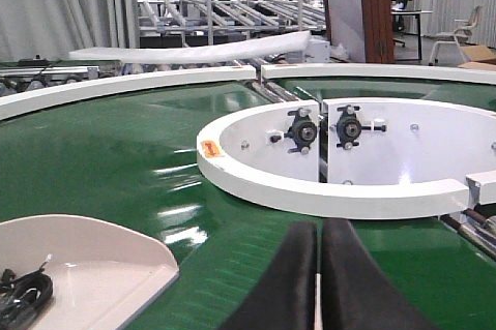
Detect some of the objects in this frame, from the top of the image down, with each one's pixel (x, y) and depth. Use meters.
black plastic part: [348, 127], 1.182 m
black plastic part: [302, 131], 1.132 m

